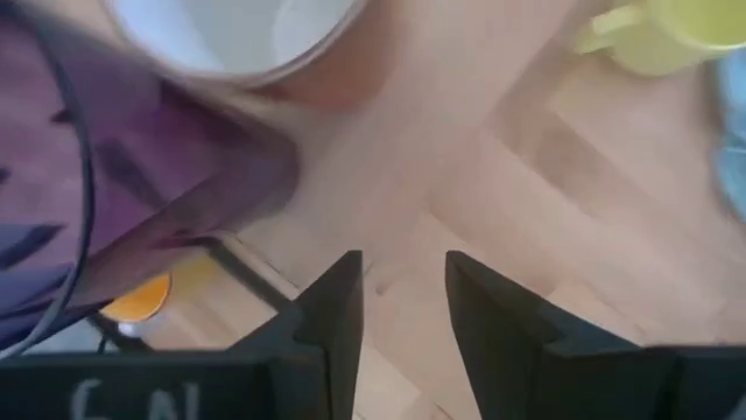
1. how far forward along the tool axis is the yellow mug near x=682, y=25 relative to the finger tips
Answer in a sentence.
The axial distance from the jaws to the yellow mug near x=682, y=25 is 16.7 cm.
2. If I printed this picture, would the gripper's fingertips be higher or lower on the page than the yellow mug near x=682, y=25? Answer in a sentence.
The gripper's fingertips are lower in the picture.
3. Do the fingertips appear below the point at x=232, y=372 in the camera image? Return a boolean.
False.
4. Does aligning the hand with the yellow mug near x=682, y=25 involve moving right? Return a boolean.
true
